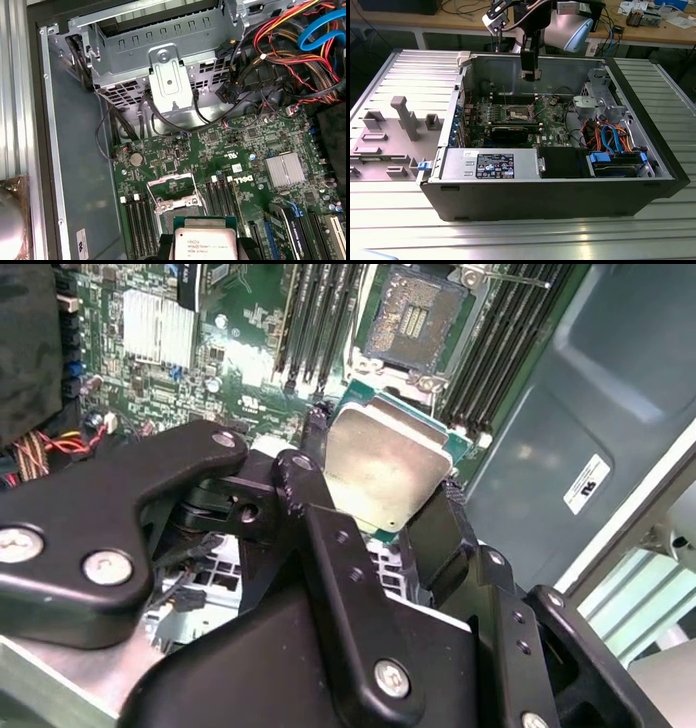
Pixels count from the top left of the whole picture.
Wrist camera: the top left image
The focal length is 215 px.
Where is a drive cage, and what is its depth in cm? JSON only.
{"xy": [168, 76], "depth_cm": 26.4}
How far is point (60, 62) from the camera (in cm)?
24.7
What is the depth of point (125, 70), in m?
0.272
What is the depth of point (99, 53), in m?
0.247
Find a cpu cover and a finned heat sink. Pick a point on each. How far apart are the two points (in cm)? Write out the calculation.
Cpu cover: at (171, 189), depth ~ 32.1 cm
Finned heat sink: at (285, 169), depth ~ 29.9 cm
Difference in the image plane ~ 16.3 cm
Depth difference = 32.1 - 29.9 = 2.2 cm
Distance = sqrt(difference in the image plane**2 + depth difference**2) = sqrt(16.3**2 + 2.2**2) = 16.4 cm
